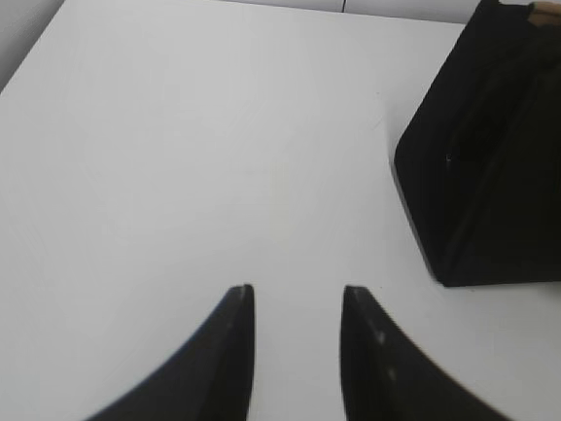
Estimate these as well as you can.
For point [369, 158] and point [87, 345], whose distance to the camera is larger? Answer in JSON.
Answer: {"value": "point [369, 158]"}
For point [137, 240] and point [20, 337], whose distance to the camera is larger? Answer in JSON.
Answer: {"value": "point [137, 240]"}
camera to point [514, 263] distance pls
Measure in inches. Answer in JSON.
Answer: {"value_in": 15.5}
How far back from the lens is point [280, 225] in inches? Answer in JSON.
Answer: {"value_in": 17.2}
